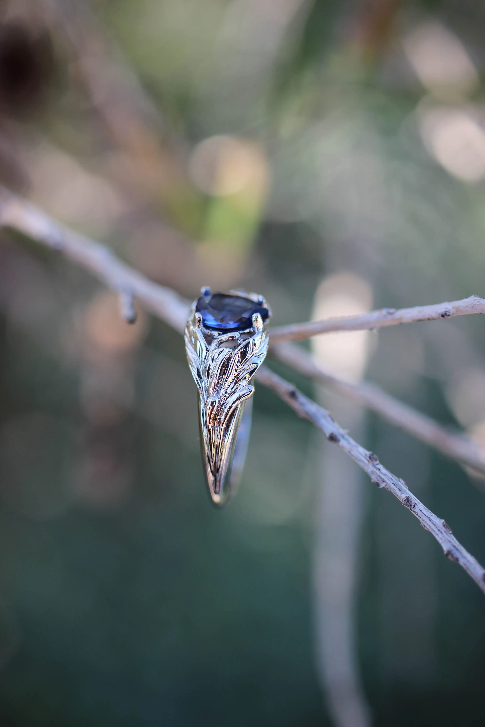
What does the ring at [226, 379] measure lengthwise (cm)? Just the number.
2.3
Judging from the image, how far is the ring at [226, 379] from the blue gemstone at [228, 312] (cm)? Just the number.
0.8
